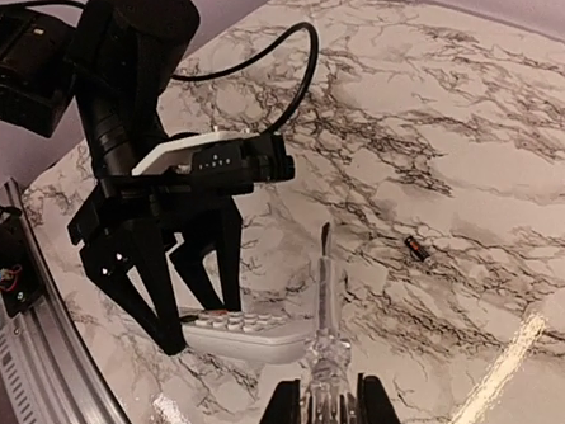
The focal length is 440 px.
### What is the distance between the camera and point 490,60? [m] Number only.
0.518

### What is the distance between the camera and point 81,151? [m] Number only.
0.676

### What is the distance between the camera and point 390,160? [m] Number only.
0.471

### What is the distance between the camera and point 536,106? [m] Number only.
0.449

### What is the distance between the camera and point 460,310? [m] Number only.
0.350

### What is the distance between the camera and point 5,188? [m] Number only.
0.696

